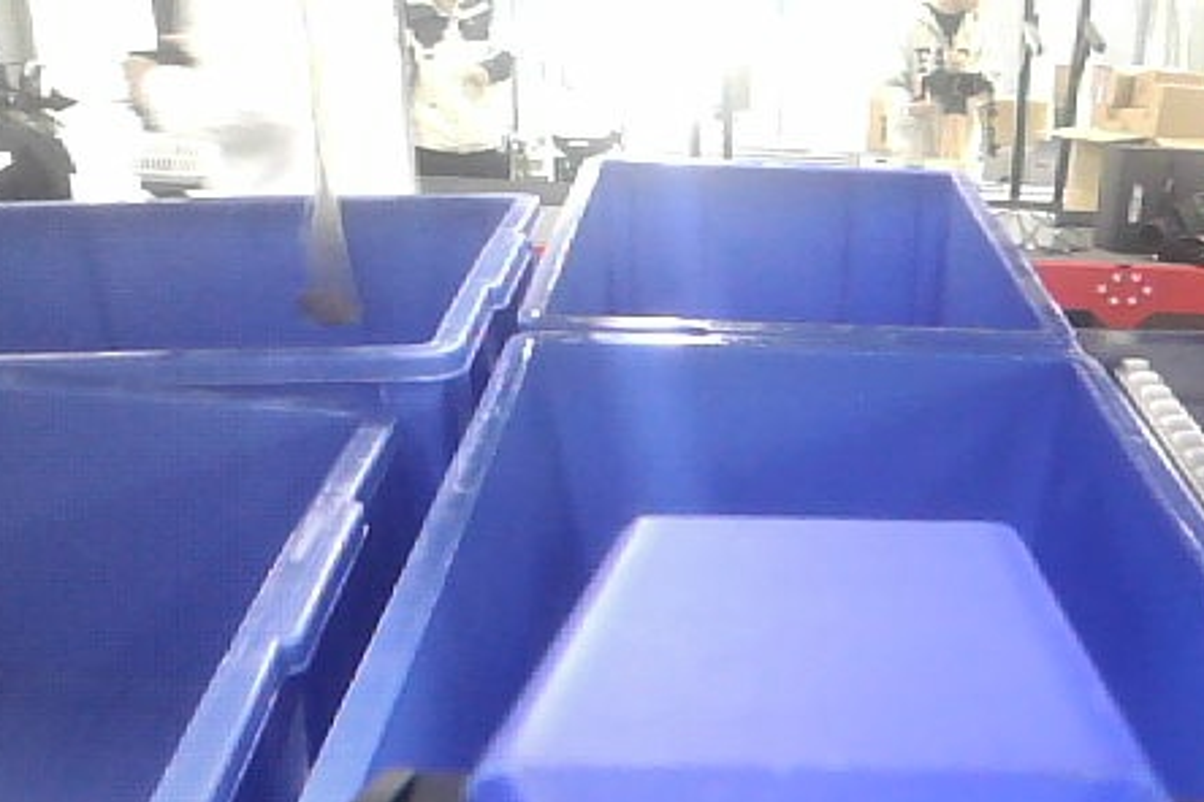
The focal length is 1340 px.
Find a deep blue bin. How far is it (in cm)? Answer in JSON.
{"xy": [663, 245], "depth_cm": 117.8}
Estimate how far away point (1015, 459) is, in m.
0.794
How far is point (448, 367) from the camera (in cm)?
68.0
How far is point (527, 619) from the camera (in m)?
0.686
